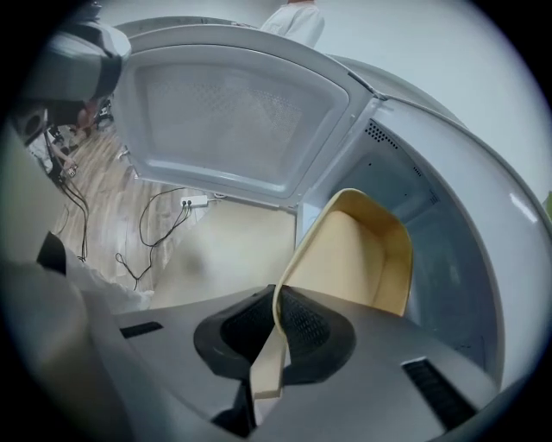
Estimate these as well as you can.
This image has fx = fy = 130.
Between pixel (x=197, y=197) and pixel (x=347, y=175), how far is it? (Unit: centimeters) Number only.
111.8
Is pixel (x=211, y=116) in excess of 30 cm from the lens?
Nope.
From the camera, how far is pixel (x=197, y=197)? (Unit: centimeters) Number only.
97.9
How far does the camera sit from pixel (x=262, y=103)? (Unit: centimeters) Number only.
12.0
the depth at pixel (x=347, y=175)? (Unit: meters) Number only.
0.188
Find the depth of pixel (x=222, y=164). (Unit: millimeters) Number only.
196
